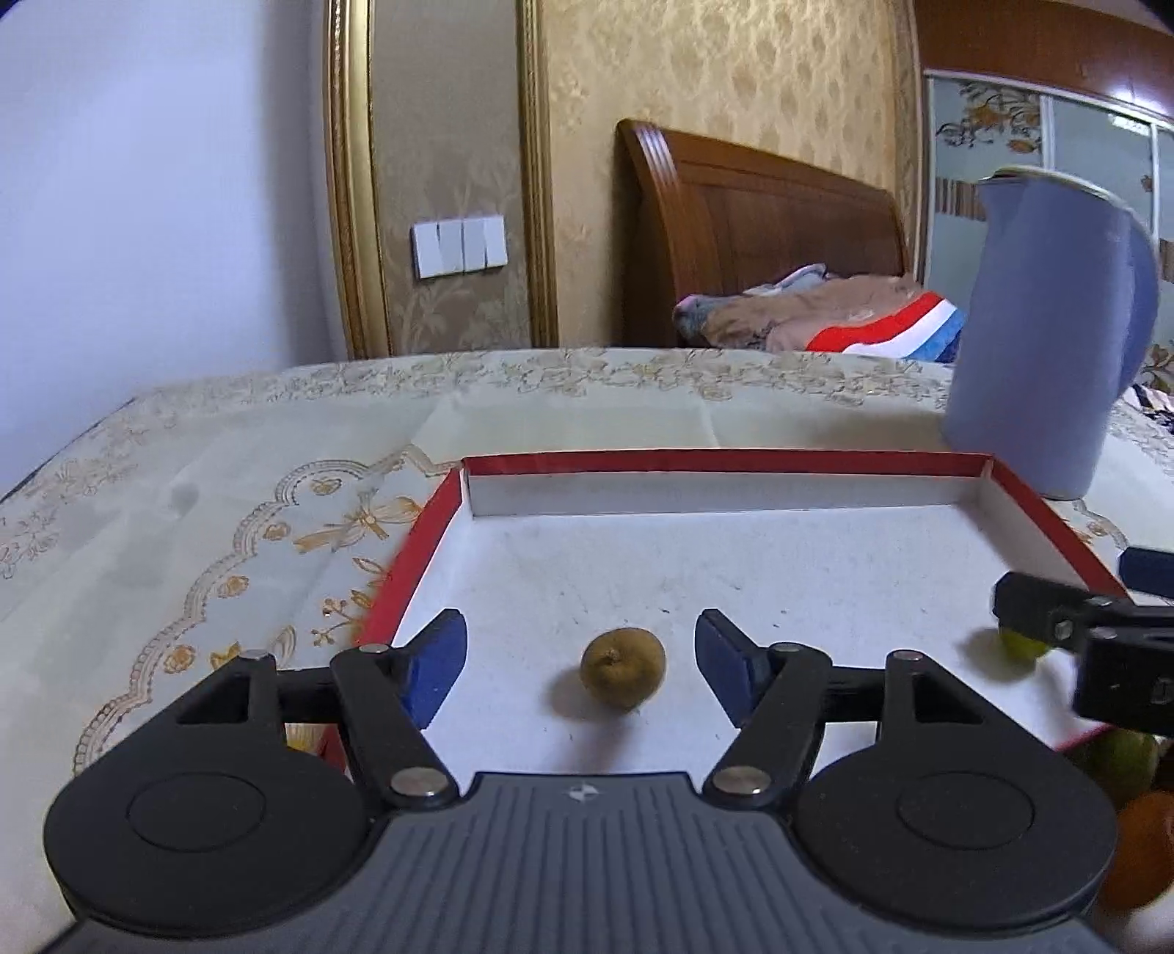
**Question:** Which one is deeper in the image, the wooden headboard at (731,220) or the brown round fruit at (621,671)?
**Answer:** The wooden headboard, I'd say.

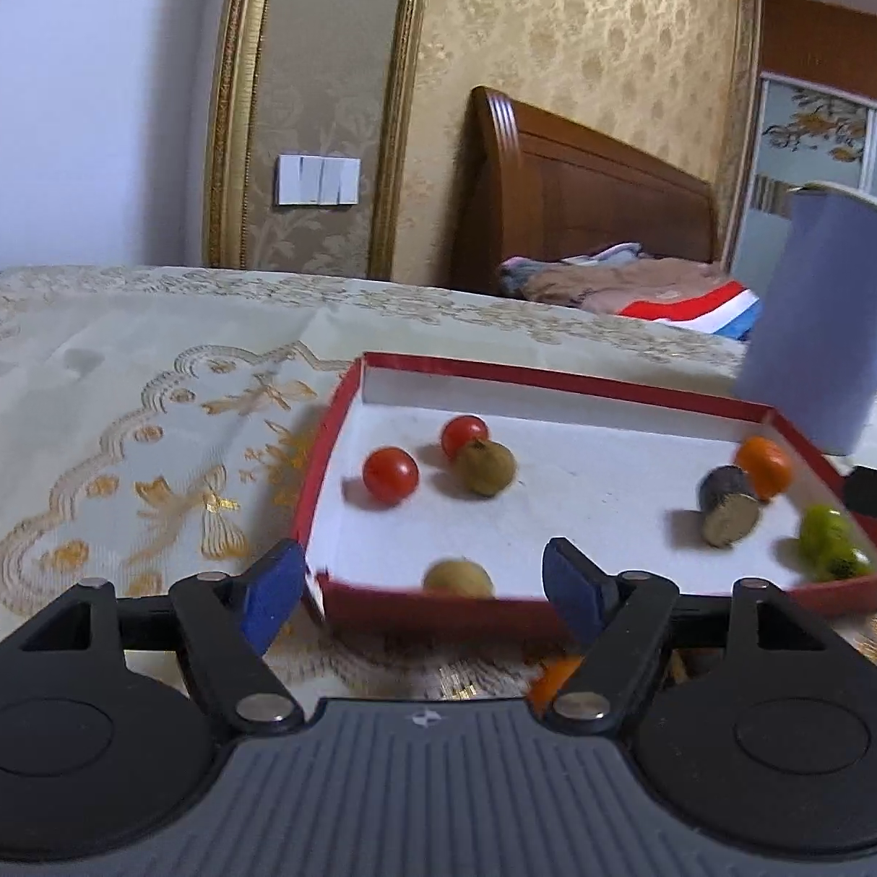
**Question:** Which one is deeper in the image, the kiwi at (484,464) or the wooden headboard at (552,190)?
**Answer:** The wooden headboard, I'd say.

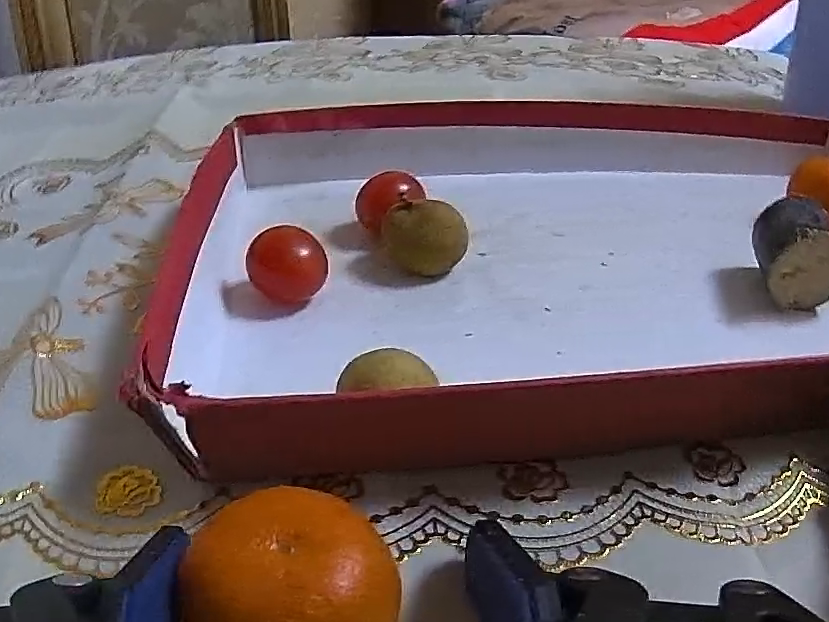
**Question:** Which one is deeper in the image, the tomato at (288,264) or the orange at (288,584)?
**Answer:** The tomato, I'd say.

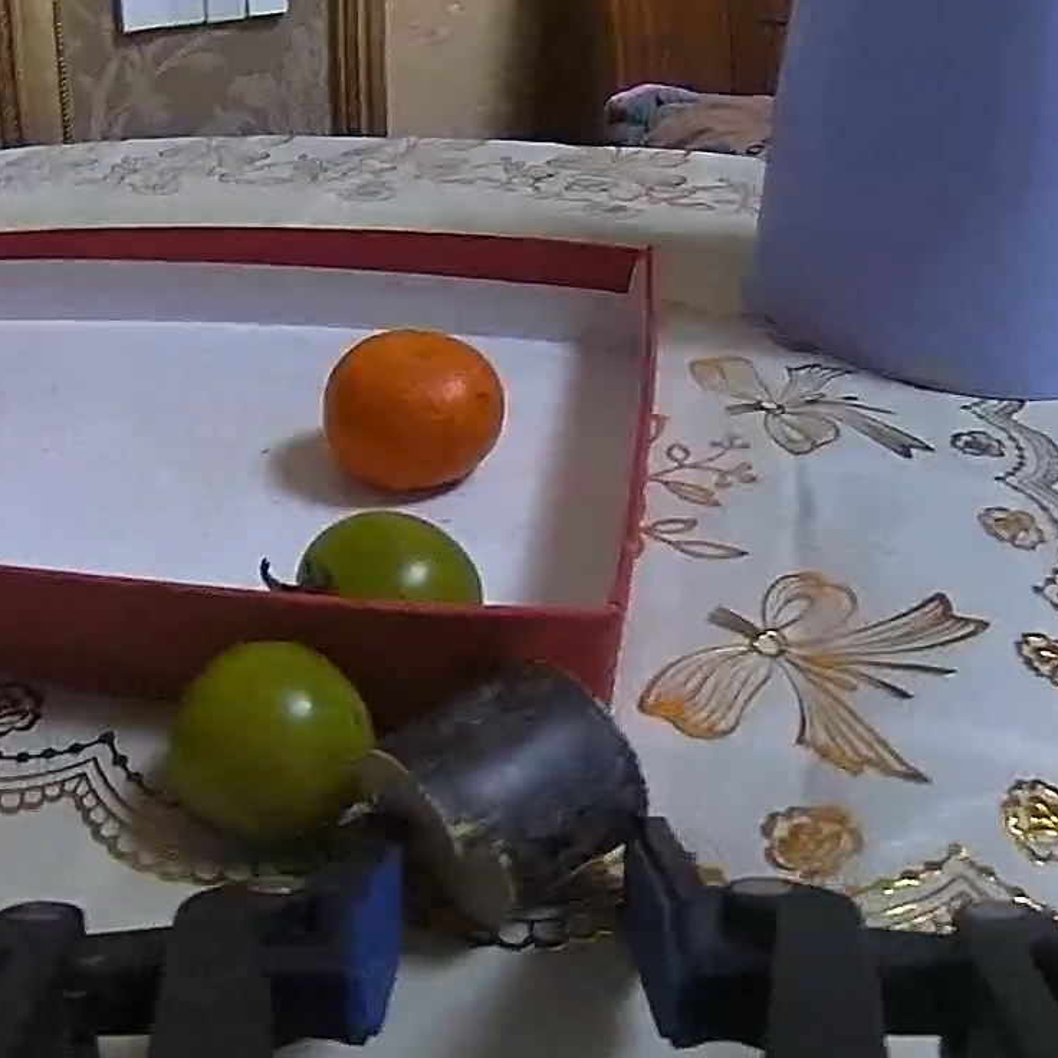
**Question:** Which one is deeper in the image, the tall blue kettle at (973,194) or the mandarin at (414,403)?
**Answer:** The tall blue kettle, I'd say.

